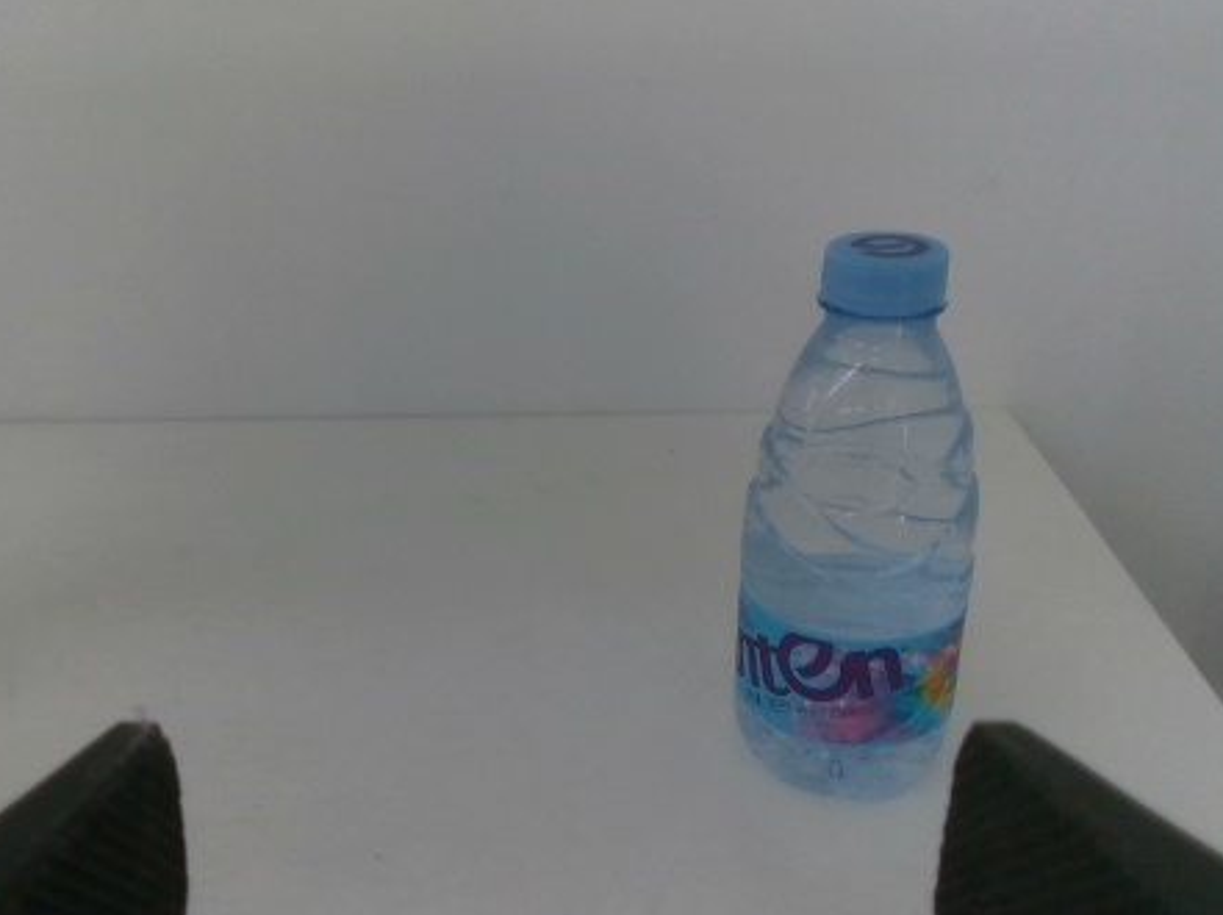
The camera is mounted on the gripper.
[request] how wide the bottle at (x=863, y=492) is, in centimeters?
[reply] approx. 6 centimeters
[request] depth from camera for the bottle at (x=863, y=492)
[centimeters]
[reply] approx. 33 centimeters
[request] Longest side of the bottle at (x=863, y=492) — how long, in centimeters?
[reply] approx. 16 centimeters
